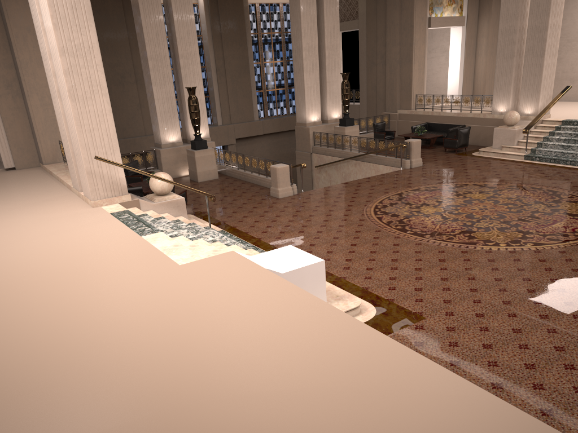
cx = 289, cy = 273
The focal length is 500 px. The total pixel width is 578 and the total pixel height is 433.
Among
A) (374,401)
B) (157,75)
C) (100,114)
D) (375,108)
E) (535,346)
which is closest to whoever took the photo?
(374,401)

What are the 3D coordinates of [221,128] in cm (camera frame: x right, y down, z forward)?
(-325, -698, 2397)

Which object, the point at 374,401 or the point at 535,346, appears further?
the point at 535,346

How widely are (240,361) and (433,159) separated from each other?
14.0m

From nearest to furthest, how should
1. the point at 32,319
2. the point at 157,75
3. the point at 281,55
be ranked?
the point at 32,319, the point at 157,75, the point at 281,55

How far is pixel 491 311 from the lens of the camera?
6635 millimetres

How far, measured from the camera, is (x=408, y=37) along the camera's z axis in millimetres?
19985

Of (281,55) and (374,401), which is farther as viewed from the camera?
(281,55)

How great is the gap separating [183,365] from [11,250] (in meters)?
4.67

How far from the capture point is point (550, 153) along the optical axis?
14.9 m

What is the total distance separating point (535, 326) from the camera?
20.4ft

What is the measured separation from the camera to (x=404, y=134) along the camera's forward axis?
19011 millimetres

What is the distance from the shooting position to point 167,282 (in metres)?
5.83

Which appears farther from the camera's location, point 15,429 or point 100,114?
point 100,114

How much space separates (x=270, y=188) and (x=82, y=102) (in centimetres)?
621

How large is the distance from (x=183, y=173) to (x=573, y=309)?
42.7ft

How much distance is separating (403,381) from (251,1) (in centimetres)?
2463

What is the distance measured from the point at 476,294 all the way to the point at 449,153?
11421 mm

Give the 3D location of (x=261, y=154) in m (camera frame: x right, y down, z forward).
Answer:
(-1.45, -6.31, 26.28)

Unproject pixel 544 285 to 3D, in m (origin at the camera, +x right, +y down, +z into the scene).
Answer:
(3.73, 0.17, 7.25)

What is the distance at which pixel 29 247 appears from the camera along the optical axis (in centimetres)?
741

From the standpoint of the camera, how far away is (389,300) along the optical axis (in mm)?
7131

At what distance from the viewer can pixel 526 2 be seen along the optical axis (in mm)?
15890
